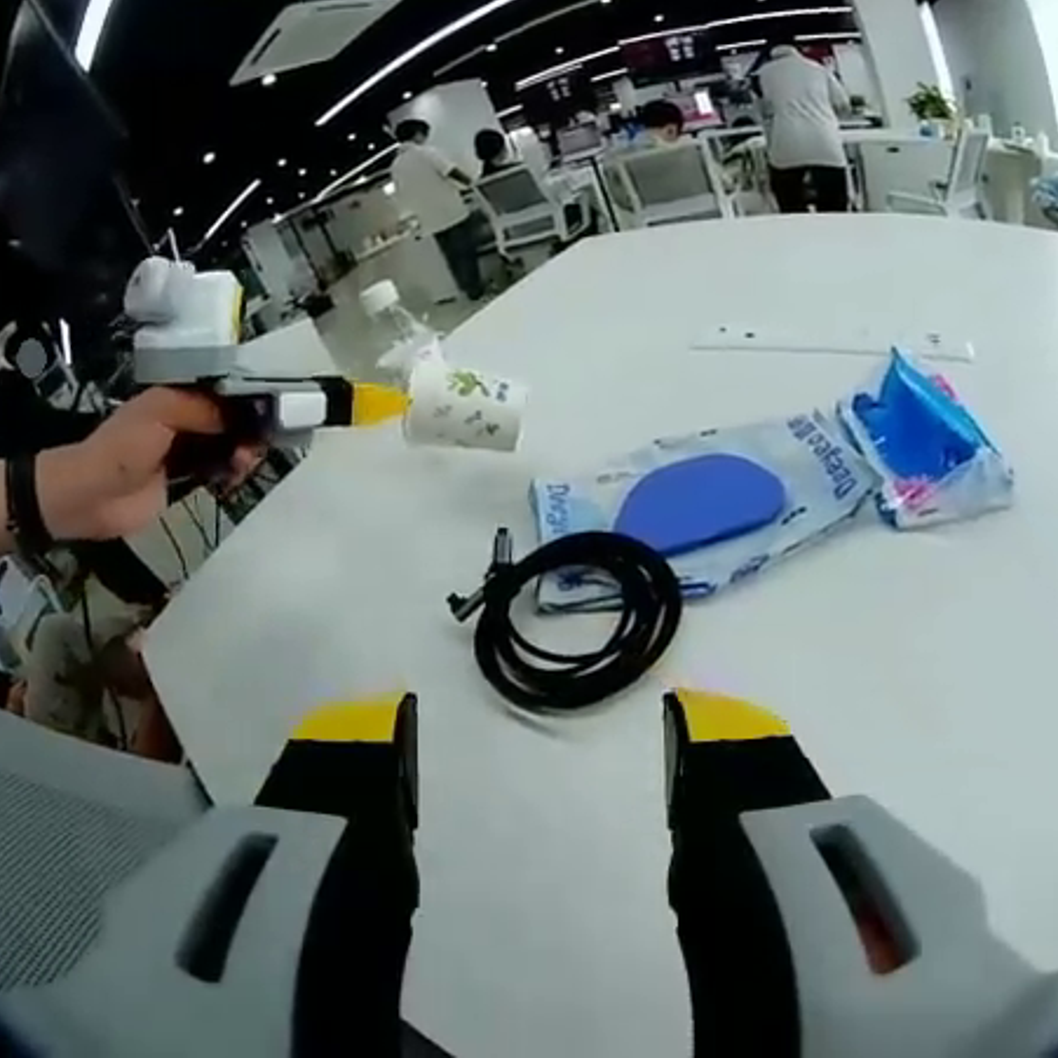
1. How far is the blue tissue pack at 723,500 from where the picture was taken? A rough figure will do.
29 centimeters
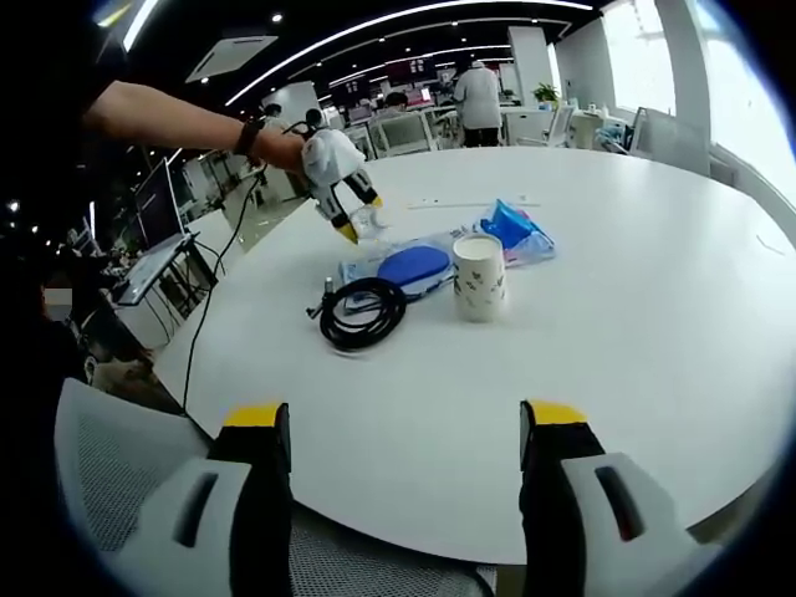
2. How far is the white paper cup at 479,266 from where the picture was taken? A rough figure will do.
25 centimeters
